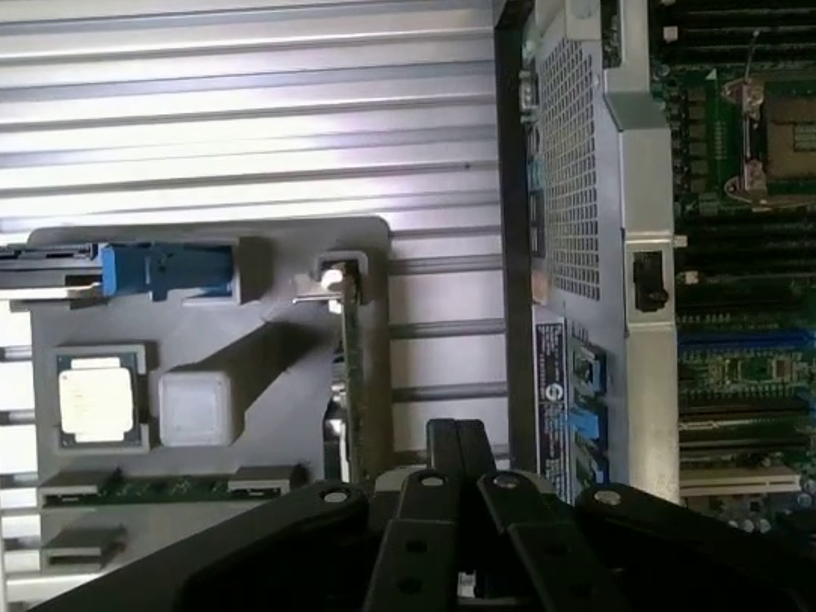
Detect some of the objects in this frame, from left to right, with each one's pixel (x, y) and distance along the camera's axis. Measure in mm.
CPU processor chip: [97, 401]; 343 mm
white plastic cube: [196, 407]; 219 mm

